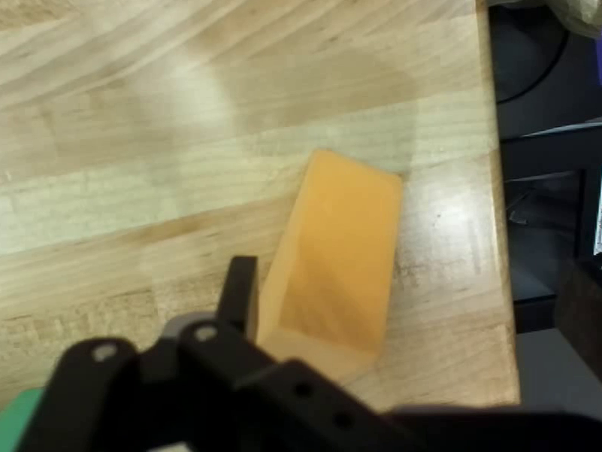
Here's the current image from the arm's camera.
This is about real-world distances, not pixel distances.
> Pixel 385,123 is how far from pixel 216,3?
7.8 centimetres.
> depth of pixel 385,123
21.8 centimetres.
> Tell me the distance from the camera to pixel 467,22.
20.7 centimetres.
